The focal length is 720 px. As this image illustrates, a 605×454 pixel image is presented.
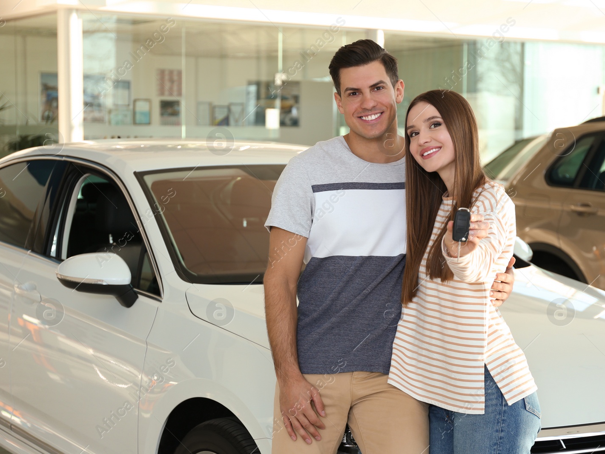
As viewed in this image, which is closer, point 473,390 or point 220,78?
point 473,390

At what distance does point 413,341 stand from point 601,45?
44.9 ft

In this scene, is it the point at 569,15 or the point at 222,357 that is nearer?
the point at 222,357

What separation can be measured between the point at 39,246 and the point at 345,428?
1.94 m

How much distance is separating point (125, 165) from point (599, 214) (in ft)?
12.8

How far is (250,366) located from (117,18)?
29.9 feet

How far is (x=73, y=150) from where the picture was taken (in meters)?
3.48

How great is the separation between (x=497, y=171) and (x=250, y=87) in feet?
17.3

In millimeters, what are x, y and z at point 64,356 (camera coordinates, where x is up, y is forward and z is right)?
(-532, 2987, -979)

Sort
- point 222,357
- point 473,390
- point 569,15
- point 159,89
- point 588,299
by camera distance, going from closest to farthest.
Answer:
point 473,390
point 222,357
point 588,299
point 159,89
point 569,15

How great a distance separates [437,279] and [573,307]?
1.15m

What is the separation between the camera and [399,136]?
7.79 feet

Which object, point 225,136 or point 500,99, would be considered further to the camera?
point 500,99

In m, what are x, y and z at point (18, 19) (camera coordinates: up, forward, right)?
(3.11, 10.89, -4.25)

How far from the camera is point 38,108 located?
35.4ft

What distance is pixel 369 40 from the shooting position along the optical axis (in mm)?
2273

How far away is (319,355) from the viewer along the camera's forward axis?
6.91ft

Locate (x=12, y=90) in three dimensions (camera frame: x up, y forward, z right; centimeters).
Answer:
(210, 1114, -445)

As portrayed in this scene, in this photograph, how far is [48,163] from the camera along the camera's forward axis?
3.61 m

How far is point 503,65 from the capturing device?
1364 centimetres

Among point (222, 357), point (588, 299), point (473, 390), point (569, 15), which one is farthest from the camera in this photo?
point (569, 15)

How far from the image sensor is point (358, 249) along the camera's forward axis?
6.95 feet

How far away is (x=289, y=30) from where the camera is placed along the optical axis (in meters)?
11.5
